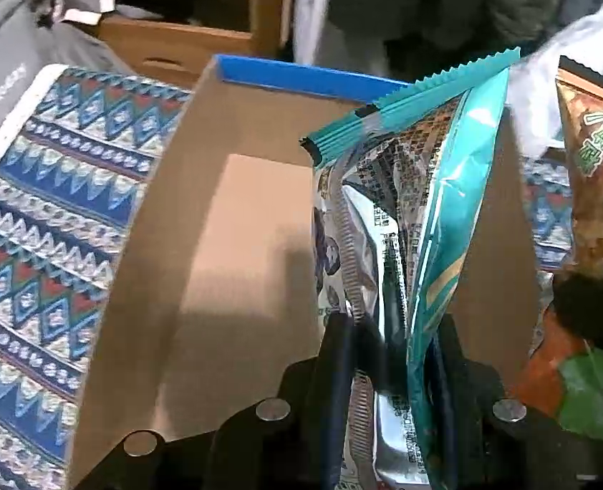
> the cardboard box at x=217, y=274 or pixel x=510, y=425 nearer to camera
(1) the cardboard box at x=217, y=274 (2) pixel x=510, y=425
(2)
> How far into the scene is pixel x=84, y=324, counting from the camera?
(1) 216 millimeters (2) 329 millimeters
(2)
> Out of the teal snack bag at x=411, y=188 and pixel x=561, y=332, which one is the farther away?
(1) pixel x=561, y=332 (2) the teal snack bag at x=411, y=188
(1)
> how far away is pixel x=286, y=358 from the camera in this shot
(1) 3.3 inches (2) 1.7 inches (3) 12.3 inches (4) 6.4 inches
(3)
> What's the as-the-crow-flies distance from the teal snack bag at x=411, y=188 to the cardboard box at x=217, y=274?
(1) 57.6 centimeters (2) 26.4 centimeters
(2)
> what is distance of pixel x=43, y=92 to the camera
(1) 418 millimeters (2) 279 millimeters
(1)
